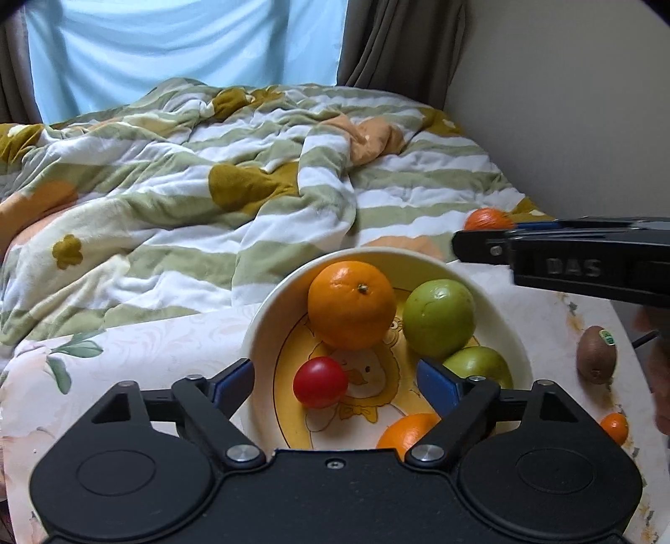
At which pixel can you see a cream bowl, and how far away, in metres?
(497,322), 0.216 metres

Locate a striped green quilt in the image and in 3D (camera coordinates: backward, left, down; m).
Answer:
(209, 175), at (-0.506, 0.227, -0.210)

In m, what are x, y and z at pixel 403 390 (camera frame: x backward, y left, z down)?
(-0.202, -0.046, 0.067)

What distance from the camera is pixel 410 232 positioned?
535 mm

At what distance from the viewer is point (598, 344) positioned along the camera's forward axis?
0.212 metres

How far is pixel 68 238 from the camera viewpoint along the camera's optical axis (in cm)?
40.0

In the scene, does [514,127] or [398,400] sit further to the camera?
[514,127]

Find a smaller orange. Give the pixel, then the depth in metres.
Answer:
(405,431), 0.150 metres

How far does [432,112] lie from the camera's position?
0.913 meters

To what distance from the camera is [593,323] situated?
0.881ft

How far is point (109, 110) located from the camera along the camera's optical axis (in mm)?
744

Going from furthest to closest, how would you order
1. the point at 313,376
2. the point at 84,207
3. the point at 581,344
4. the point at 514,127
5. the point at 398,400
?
the point at 514,127 > the point at 84,207 > the point at 581,344 > the point at 398,400 > the point at 313,376

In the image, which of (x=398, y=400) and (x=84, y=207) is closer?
(x=398, y=400)

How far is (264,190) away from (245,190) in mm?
33

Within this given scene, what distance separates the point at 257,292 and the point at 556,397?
36.8cm

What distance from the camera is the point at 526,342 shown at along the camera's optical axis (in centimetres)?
24.4

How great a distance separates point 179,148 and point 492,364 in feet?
2.261

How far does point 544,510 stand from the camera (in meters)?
0.037

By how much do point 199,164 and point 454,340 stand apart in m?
0.542

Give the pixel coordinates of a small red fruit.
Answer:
[320, 381]

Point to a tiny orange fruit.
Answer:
(614, 427)

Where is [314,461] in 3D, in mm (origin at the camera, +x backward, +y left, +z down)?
(-60, 4, 37)

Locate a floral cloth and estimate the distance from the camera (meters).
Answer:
(146, 335), 0.210 meters
